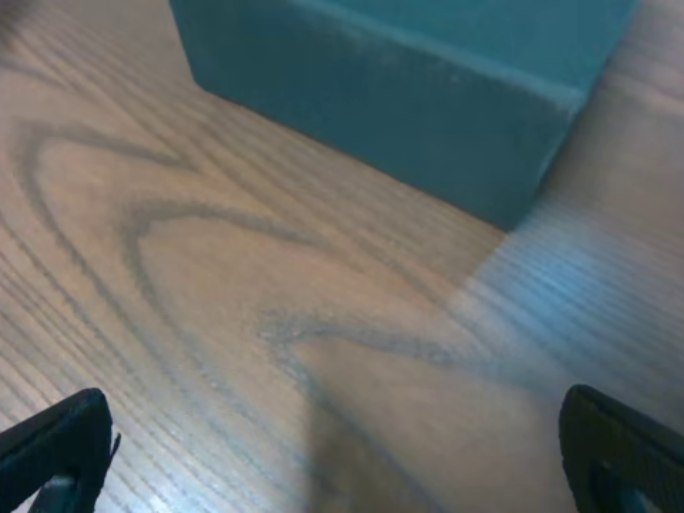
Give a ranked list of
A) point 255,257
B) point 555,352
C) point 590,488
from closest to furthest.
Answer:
point 590,488
point 555,352
point 255,257

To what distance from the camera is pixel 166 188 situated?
0.783 ft

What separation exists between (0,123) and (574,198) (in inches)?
12.75

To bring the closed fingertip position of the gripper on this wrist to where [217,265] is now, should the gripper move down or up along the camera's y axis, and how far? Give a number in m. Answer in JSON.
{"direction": "up", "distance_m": 0.030}

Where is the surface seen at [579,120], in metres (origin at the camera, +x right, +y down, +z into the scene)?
(0.133, -0.076, 0.260)

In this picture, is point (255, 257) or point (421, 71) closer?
point (421, 71)

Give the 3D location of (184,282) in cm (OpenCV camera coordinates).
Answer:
(-7.2, 1.2, 21.1)

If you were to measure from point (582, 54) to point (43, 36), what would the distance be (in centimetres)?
33.3

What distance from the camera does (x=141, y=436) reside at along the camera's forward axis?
0.177 m

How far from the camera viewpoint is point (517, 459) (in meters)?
0.173

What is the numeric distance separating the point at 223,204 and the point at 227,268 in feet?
0.124

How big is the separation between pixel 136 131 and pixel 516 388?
9.32 inches

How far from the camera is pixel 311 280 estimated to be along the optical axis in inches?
8.31

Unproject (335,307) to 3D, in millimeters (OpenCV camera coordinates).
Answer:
(-3, 22, 204)

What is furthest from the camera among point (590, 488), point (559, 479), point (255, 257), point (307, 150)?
point (307, 150)

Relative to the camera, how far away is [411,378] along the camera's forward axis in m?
0.188

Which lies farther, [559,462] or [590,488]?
[559,462]

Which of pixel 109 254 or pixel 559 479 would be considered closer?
pixel 559 479

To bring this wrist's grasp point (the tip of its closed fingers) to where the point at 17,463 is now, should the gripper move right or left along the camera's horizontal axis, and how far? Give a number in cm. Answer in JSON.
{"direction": "left", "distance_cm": 4.8}

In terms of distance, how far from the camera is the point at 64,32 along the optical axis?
12.17 inches

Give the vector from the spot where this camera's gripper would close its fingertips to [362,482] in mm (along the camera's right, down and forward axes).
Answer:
(11, 48, 74)

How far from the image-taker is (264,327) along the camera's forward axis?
0.200 m

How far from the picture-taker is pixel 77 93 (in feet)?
0.909

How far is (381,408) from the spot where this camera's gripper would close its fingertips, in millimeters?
93

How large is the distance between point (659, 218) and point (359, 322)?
155mm

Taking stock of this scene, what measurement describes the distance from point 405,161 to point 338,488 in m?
0.144

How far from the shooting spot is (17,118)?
26.7cm
